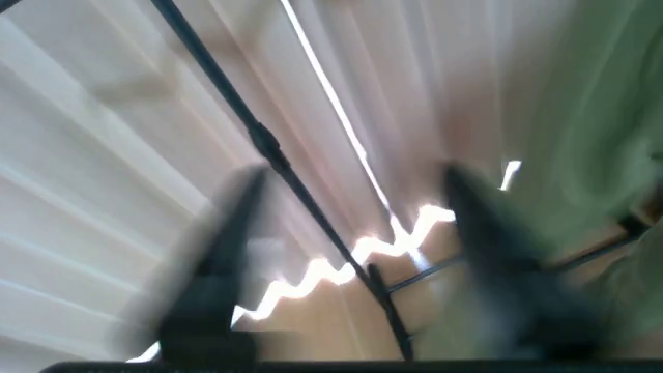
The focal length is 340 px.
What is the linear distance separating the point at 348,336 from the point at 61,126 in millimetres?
959

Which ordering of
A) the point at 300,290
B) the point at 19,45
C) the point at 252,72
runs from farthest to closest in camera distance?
the point at 300,290 > the point at 252,72 > the point at 19,45

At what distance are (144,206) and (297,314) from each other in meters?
0.65

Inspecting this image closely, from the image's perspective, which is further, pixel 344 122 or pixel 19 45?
pixel 344 122

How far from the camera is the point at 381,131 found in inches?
34.26

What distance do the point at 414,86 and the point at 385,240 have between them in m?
0.58

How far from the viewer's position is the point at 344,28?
0.69 metres

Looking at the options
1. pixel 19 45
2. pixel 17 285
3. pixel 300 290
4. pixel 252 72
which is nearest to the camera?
pixel 19 45

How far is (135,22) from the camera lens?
56.4 cm

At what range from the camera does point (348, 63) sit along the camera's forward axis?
2.341 feet

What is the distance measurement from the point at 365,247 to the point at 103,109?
0.91 m

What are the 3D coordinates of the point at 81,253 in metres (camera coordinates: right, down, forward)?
(-0.653, 0.183, 0.903)

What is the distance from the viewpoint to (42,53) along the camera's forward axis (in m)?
0.55

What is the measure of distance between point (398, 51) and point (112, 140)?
2.113ft

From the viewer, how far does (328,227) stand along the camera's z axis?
0.70 meters

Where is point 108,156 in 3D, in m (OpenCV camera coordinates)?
(-0.478, -0.062, 0.745)

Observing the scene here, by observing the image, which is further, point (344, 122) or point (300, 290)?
point (300, 290)

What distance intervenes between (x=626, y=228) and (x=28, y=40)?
142.9 cm

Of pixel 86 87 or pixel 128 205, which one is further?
pixel 128 205

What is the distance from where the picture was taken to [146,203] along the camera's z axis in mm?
862

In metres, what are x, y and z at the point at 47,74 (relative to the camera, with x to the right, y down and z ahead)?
(-0.480, -0.191, 0.583)

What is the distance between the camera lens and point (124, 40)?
0.60 m

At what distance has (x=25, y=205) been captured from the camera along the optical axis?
759 millimetres
